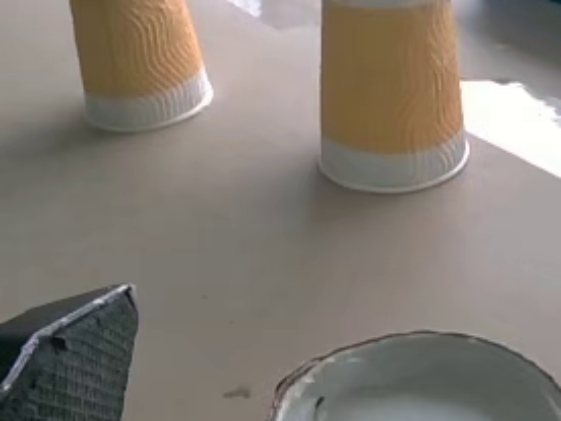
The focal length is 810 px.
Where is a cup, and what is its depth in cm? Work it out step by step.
Position in the image: (137, 41)
Opposite edges: (75, 40), (192, 23)
Span in pixels = √((192 - 75)² + (40 - 23)²) = 118 px
Actual span ≈ 6.0 cm
Distance from the camera = focal length · actual span / span in pixels = 810 · 6.0 / 118 = 41.2 cm
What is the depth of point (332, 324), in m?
0.277
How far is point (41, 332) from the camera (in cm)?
7.7
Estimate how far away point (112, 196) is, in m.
0.363
